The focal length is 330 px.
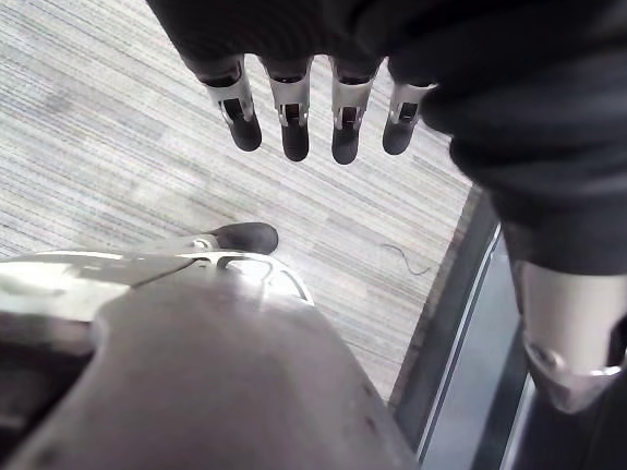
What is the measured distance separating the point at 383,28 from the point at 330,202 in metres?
0.527

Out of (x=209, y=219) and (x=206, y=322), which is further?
(x=209, y=219)

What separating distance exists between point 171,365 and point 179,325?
21 millimetres

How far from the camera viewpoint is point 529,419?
0.522 meters

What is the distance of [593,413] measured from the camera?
1.810 ft

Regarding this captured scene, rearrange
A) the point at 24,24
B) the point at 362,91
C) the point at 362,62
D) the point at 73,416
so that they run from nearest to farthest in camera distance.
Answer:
1. the point at 73,416
2. the point at 362,62
3. the point at 362,91
4. the point at 24,24

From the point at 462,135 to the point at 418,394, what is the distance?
23.78 inches

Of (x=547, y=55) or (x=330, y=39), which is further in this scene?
(x=330, y=39)

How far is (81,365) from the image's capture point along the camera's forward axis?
0.083 m

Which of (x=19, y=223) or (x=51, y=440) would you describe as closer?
(x=51, y=440)

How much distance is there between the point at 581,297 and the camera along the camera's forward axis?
0.067m

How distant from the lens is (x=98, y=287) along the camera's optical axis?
129 millimetres

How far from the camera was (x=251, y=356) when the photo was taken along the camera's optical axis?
0.102 meters

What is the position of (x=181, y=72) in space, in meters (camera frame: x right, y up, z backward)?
(-0.205, 0.255, -0.534)

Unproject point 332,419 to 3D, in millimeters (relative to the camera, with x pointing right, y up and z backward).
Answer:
(5, -50, -91)

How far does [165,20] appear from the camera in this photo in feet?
0.275

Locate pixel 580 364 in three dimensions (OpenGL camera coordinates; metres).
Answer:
(0.064, -0.031, -0.076)

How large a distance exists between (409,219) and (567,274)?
0.567 m

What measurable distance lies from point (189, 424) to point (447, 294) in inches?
23.53

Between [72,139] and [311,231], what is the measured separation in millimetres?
381

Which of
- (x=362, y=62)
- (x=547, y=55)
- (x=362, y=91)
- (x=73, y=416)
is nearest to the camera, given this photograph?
(x=547, y=55)

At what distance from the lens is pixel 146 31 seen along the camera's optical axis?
52.5 centimetres

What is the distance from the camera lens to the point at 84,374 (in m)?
0.080
